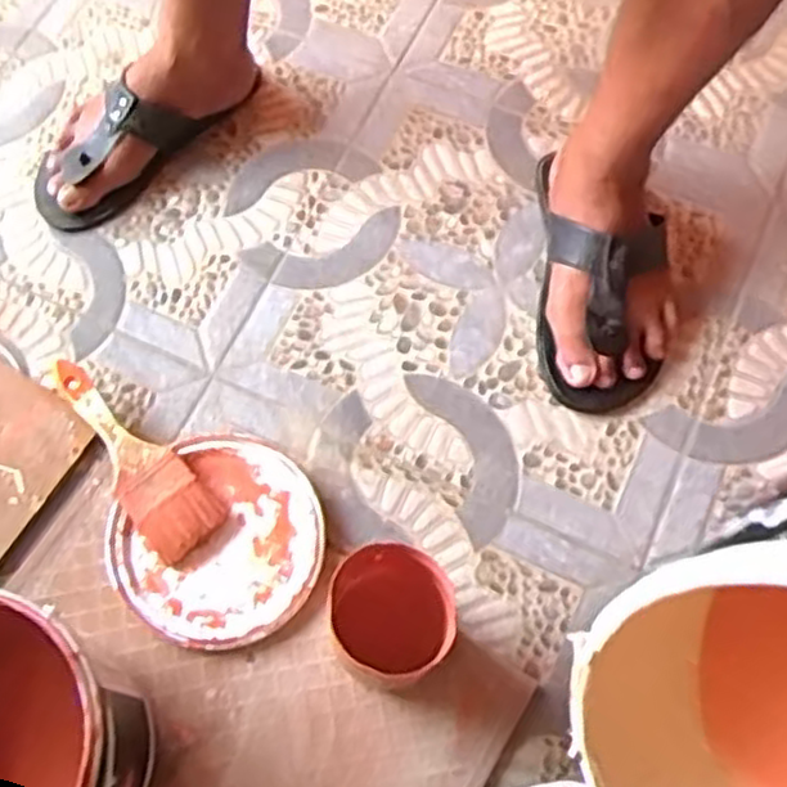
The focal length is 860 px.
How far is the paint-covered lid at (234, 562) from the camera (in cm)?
71.9
